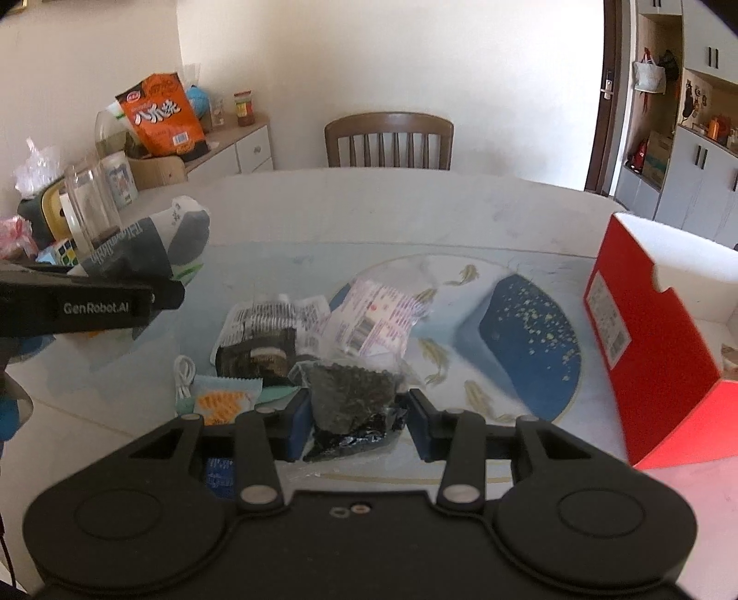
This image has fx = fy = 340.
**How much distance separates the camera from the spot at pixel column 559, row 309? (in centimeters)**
about 31 cm

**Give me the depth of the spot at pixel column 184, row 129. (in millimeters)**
about 666 mm

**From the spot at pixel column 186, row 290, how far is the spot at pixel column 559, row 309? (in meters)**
about 0.41 m

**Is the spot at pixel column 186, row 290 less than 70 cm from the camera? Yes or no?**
yes

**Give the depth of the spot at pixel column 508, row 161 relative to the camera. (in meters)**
about 1.14 m

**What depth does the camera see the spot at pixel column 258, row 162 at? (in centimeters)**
about 111 cm

